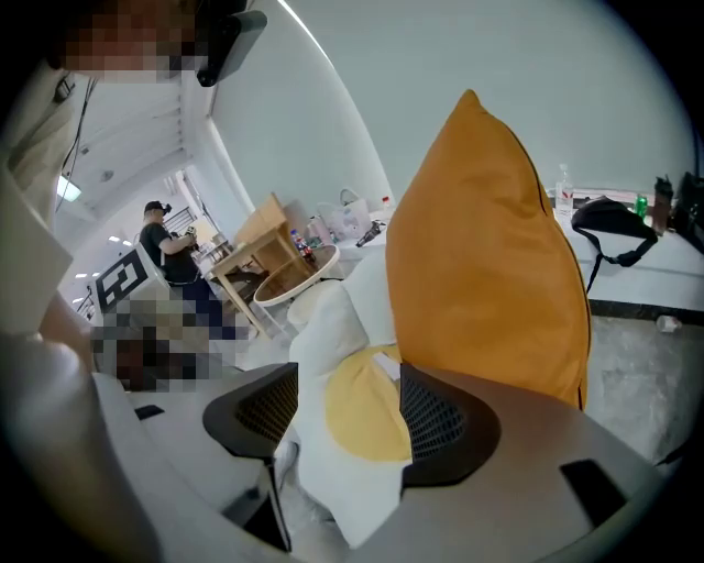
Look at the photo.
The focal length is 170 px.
Estimate how far from the lens the orange pillow at [484, 265] is.
I'd estimate 145 mm.

Is the point at [376, 392] nearer the camera than the point at [266, 151], or is it the reverse?
The point at [376, 392] is nearer the lens.

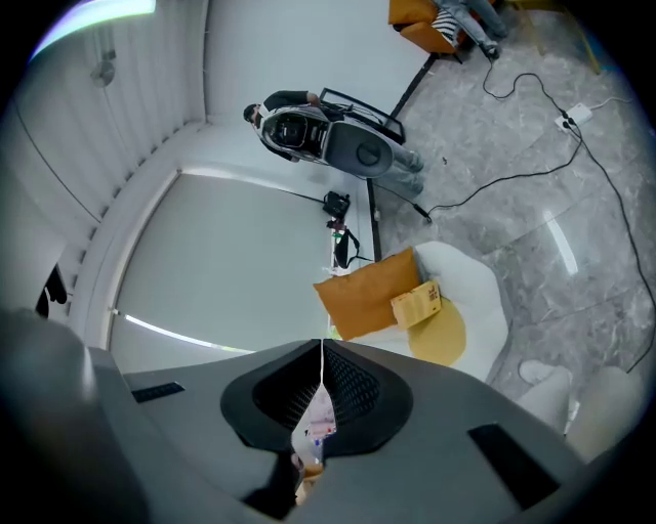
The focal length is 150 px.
Estimate how far from the lens the point at [349, 330] is.
I'd estimate 806 mm.

Is the book at [416, 304] nearer the camera than the point at [441, 168], or is it the reverse?
The book at [416, 304] is nearer the lens.

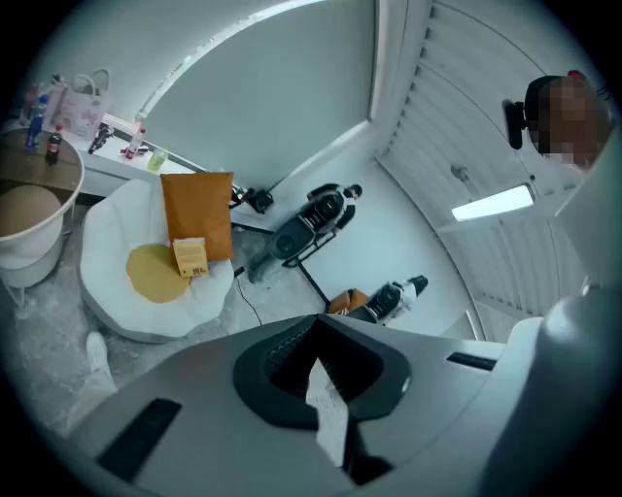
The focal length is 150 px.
Estimate how far from the lens the orange pillow at [199, 206] is.
I'd estimate 654 mm.

Is the book at [190, 257] nearer the camera than the point at [331, 257], or is it the reverse?
The book at [190, 257] is nearer the lens.

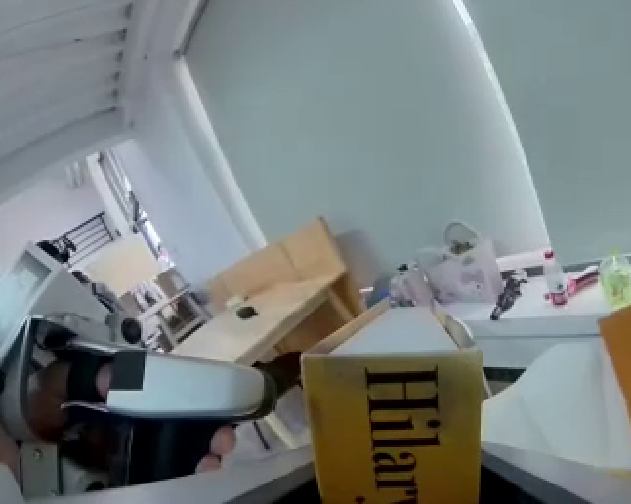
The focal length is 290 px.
Estimate how far from the lens the point at [624, 311] is.
I'd estimate 373 mm.

Is the point at [292, 45] nearer the camera than the point at [581, 419], or is it the reverse?
The point at [581, 419] is nearer the lens.

